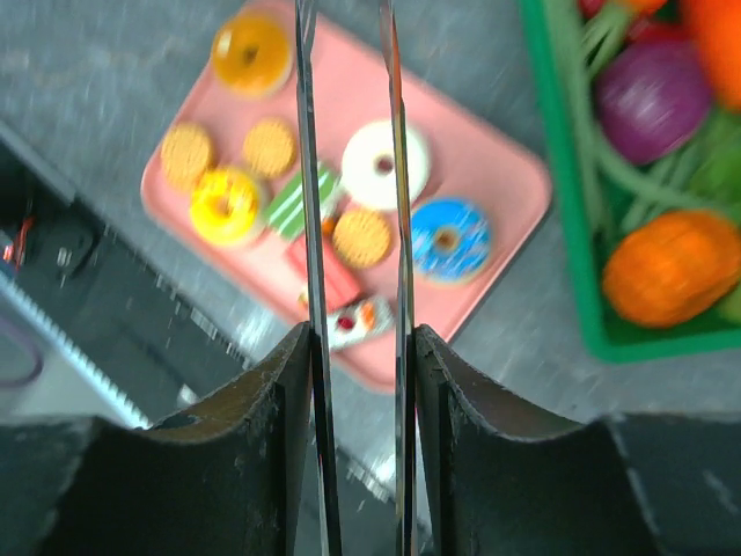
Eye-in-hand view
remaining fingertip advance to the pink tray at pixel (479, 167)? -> approx. 0.213 m
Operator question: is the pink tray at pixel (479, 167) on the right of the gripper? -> yes
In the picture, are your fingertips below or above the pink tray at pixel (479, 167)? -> below
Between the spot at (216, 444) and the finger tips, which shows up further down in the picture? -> the spot at (216, 444)
